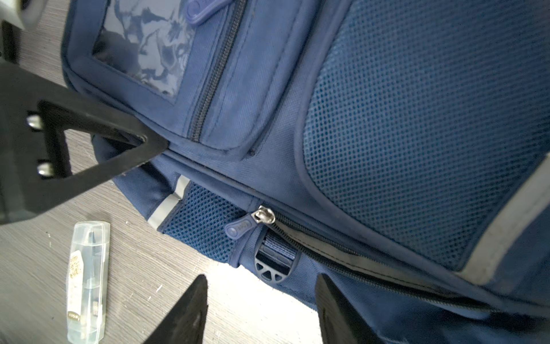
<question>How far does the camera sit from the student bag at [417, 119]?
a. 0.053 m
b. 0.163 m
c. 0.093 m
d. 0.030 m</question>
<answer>c</answer>
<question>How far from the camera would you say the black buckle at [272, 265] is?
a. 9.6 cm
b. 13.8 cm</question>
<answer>b</answer>
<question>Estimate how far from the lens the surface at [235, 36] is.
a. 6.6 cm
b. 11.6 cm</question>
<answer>b</answer>
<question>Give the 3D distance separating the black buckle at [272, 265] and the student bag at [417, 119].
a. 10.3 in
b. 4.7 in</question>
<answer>b</answer>
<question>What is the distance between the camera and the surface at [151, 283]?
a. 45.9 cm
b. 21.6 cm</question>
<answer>b</answer>
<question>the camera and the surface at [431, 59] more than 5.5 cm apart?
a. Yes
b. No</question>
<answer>a</answer>
